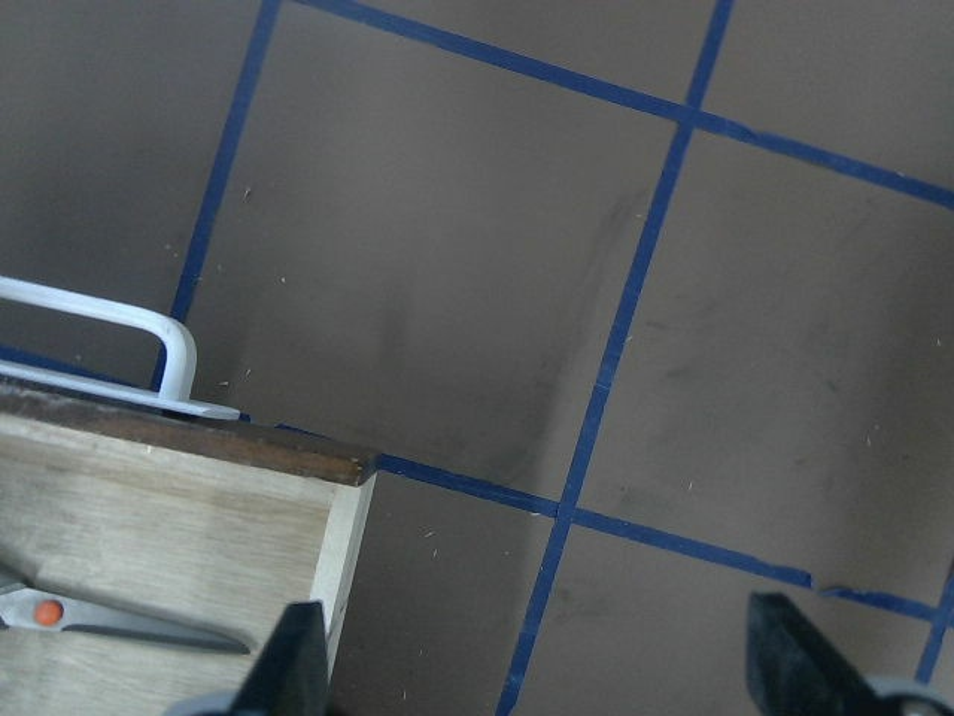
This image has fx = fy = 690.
Exercise: find the lateral displacement from the fingertips to the scissors. (Unit: centimetres) Tell me briefly.

Maybe 19.5 centimeters to the left.

what is distance of the scissors to the camera
(Unit: centimetres) Tell me briefly.

Estimated at 27.7 centimeters.

